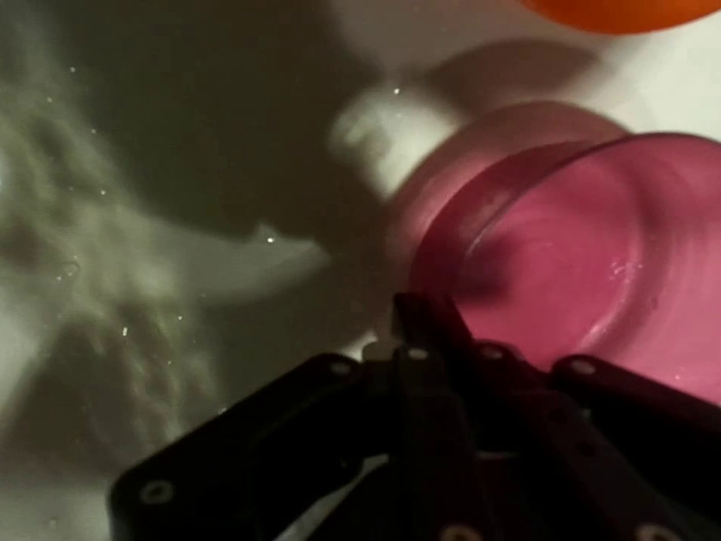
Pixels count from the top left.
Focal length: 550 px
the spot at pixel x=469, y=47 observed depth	165 millimeters
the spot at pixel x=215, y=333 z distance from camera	186 millimeters
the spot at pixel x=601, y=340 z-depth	198 millimeters
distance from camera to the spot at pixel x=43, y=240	162 millimeters
